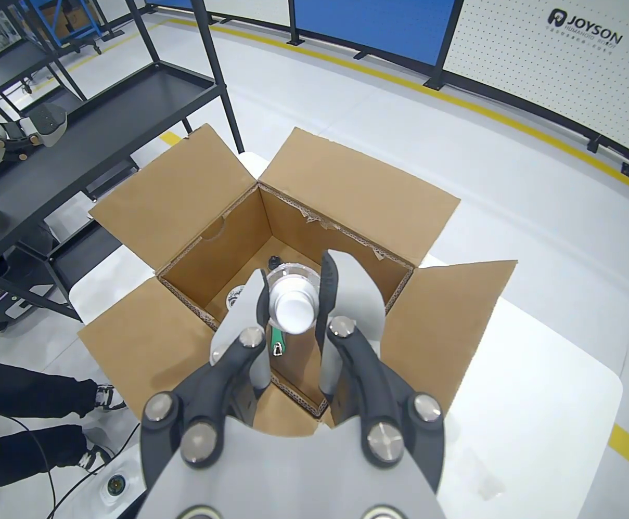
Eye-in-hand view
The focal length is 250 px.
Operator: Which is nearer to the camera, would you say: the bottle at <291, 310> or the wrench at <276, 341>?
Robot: the bottle
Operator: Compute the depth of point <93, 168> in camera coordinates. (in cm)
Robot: 56.6 centimetres
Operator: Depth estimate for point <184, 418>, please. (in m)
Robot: 0.063 metres
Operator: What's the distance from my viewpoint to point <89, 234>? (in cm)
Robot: 97.7 centimetres
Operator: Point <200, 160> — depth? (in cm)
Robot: 39.2 centimetres
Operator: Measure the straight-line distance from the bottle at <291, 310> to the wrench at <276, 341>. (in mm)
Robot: 353 millimetres
